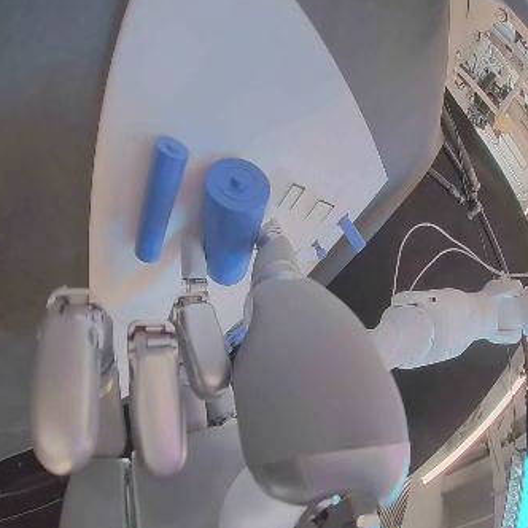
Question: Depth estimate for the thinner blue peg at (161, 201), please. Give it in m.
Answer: roughly 0.081 m

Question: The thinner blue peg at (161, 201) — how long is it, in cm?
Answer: roughly 4.9 cm

